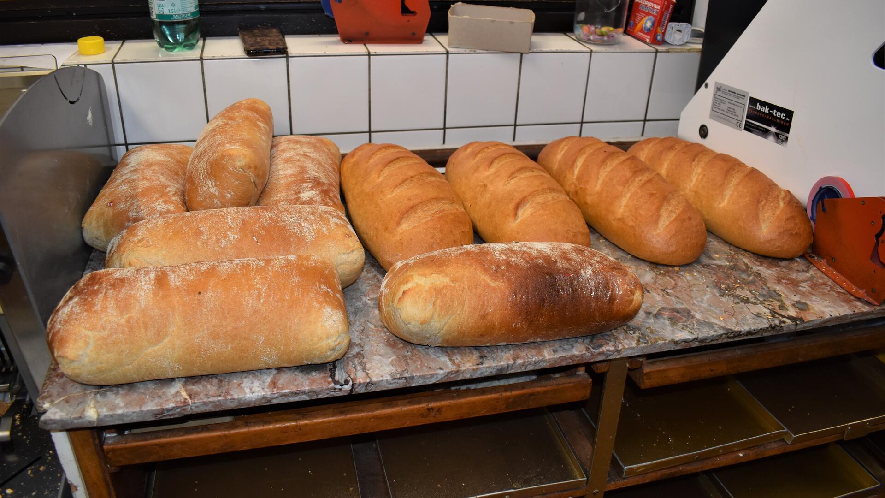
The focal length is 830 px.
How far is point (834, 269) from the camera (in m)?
1.167
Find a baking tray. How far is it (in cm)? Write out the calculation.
Position in the image: (264, 473)
Edge pixels: (154, 480), (352, 468)
Size in pixels = √((352 − 154)² + (480 − 468)²) = 198 px
Physical size ≈ 28.2 cm
Depth = focal length × physical size ÷ size in pixels = 830 × 28.2 ÷ 198 = 118.2 cm
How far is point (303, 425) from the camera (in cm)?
97.3
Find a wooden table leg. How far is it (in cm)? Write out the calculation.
Position in the image: (606, 426)
Edge pixels: (594, 497), (619, 361)
Size in pixels = √((619 − 594)² + (497 − 361)²) = 138 px
Physical size ≈ 18.5 cm
Depth = focal length × physical size ÷ size in pixels = 830 × 18.5 ÷ 138 = 111.3 cm
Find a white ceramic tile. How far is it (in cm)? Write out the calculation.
Position in the image: (619, 46)
Edge pixels: (568, 34), (654, 49)
Size in pixels = √((654 − 568)² + (49 − 34)²) = 87 px
Physical size ≈ 15.9 cm
Depth = focal length × physical size ÷ size in pixels = 830 × 15.9 ÷ 87 = 151.7 cm
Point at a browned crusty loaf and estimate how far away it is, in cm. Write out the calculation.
Position in the image: (200, 320)
Edge pixels: (46, 333), (343, 306)
Size in pixels = √((343 − 46)² + (333 − 306)²) = 298 px
Physical size ≈ 33.2 cm
Depth = focal length × physical size ÷ size in pixels = 830 × 33.2 ÷ 298 = 92.5 cm
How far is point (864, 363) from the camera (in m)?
1.364
